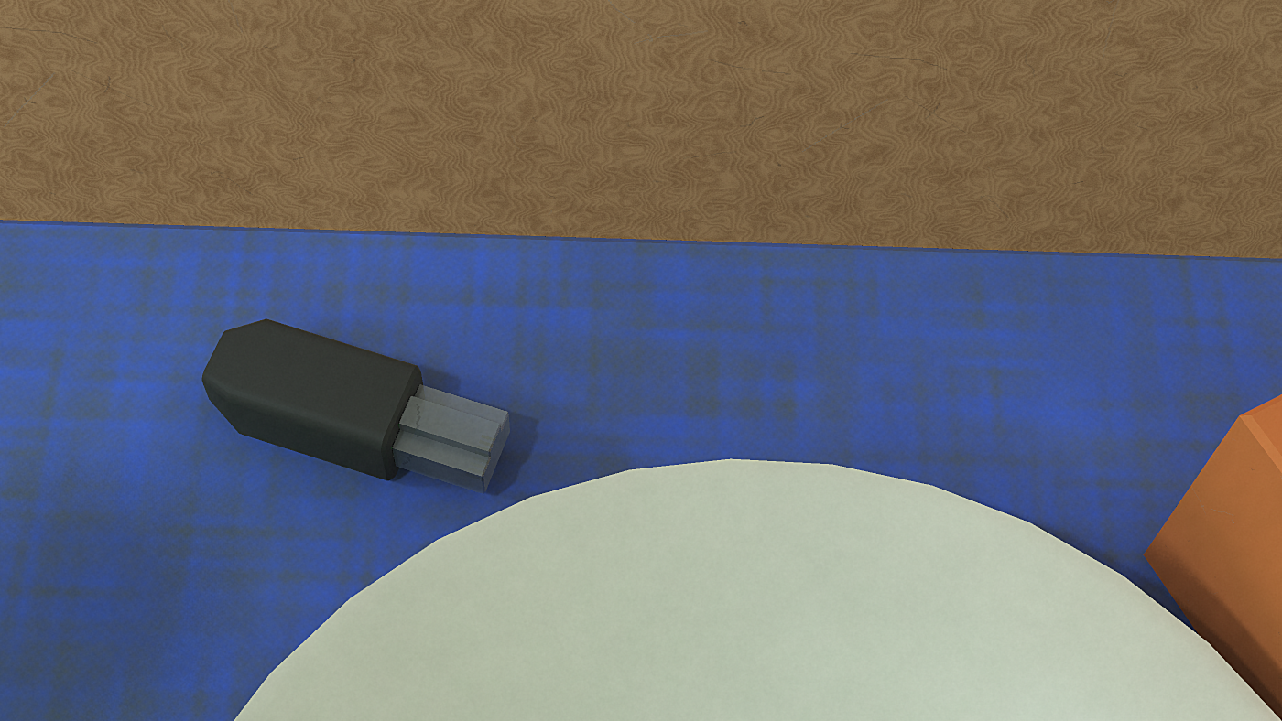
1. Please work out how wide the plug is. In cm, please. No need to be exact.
2 centimetres.
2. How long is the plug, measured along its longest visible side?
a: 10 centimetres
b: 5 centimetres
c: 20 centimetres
b
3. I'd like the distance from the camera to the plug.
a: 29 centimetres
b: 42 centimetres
a
